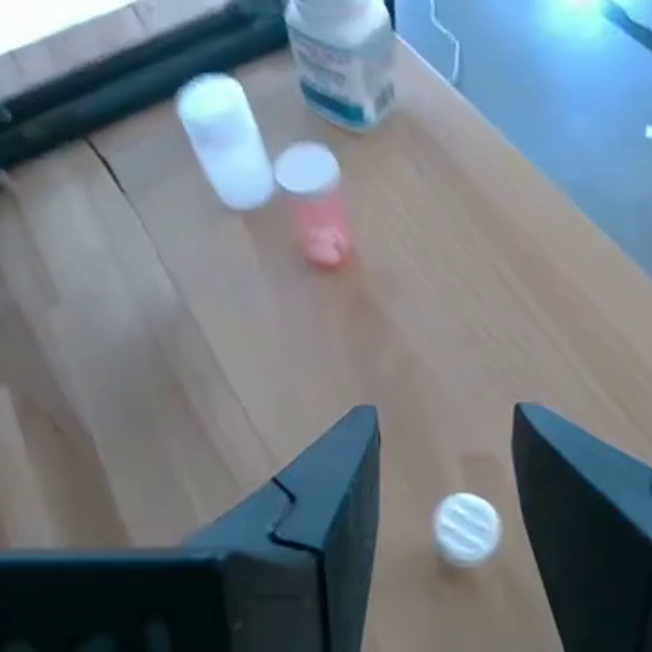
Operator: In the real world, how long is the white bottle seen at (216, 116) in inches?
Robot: 2.7
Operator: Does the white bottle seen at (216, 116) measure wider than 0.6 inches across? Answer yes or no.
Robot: yes
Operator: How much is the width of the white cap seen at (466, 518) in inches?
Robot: 0.7
